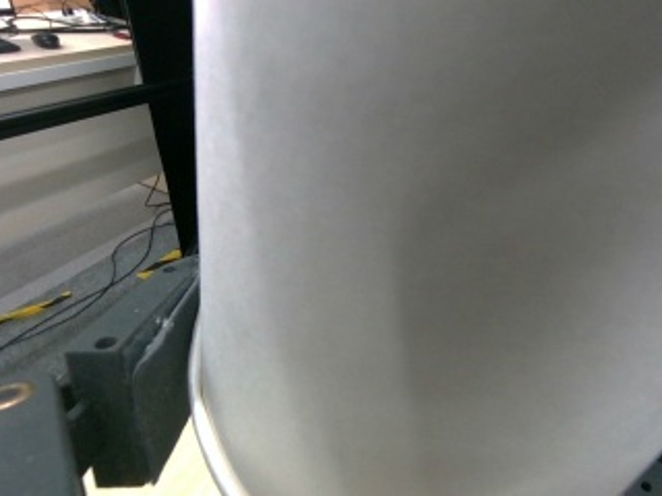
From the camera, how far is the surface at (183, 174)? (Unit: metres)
About 1.42 meters
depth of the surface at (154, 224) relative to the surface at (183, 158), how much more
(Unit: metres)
About 0.62 meters
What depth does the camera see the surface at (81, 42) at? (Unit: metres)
About 1.45 meters
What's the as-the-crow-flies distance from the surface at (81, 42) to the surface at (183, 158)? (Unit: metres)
About 0.51 meters
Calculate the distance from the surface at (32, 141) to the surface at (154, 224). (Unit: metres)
About 0.67 meters
